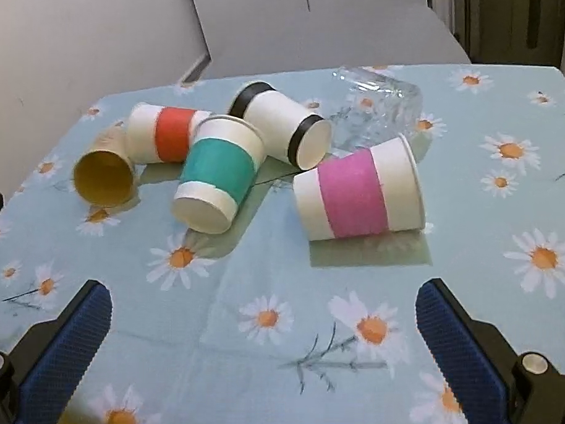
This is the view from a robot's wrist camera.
closer one (the pink cup at x=366, y=192, the teal-banded cup at x=225, y=156) ... the pink cup
the pink cup at x=366, y=192 length estimate ... 90 millimeters
3D distance between the teal-banded cup at x=225, y=156 and the pink cup at x=366, y=192 ... 128 millimeters
approx. length of the teal-banded cup at x=225, y=156 ... 108 millimeters
